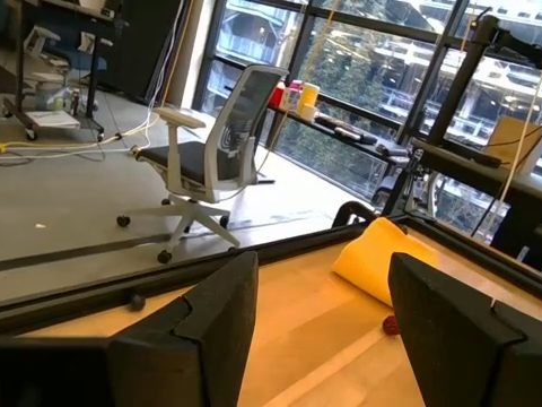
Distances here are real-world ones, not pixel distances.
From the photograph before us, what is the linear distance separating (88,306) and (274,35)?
4332 mm

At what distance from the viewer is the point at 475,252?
28.22 inches

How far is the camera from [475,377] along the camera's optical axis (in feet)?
0.208

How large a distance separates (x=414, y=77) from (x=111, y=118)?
294.9cm

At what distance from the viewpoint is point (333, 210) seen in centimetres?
337.6

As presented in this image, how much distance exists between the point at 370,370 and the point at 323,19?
13.516ft

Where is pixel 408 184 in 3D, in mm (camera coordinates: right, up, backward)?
(815, 110, -2126)

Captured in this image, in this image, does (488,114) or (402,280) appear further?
(488,114)

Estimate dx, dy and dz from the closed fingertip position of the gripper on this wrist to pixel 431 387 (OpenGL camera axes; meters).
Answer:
(0.020, -0.021, 0.029)

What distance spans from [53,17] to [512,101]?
356.2 cm

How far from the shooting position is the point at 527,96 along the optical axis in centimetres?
278.9

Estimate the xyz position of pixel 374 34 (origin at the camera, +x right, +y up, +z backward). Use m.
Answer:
(1.031, 1.679, -3.588)

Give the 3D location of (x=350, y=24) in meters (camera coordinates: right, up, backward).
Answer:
(0.818, 1.830, -3.703)

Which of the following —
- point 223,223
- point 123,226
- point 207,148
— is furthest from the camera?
point 223,223

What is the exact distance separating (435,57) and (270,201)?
2045mm

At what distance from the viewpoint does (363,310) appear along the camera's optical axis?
432 millimetres

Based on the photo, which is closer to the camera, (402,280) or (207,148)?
(402,280)

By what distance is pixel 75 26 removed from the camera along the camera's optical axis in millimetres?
2784

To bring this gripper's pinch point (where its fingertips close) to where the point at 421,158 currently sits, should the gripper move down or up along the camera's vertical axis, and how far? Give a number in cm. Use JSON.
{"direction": "up", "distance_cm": 16.5}

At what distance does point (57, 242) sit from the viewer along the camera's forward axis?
177.7cm

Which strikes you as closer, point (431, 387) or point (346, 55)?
point (431, 387)

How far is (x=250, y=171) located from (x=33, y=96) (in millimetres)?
1960

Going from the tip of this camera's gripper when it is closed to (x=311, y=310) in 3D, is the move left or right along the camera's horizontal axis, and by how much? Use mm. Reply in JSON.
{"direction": "right", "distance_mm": 29}

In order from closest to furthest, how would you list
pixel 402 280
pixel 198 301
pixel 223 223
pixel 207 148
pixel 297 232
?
pixel 198 301 → pixel 402 280 → pixel 207 148 → pixel 223 223 → pixel 297 232

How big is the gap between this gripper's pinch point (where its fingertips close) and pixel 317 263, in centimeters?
40.9

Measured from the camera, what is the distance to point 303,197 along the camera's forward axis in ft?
11.360

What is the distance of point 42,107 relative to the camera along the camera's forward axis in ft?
9.523
